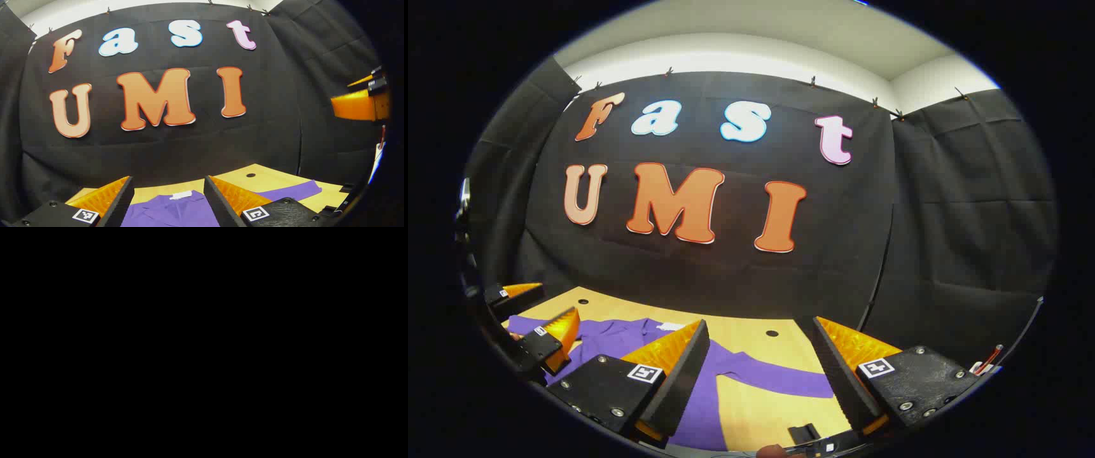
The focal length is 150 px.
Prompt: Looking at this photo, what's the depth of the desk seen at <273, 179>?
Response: 0.633 m.

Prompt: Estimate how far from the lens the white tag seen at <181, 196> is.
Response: 0.626 m.

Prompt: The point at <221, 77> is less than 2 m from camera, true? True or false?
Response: True.

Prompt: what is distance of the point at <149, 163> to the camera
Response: 0.729 m.

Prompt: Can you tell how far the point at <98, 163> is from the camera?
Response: 0.636 m.

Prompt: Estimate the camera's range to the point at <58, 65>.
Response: 0.555 m.

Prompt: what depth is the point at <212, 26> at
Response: 0.860 m.

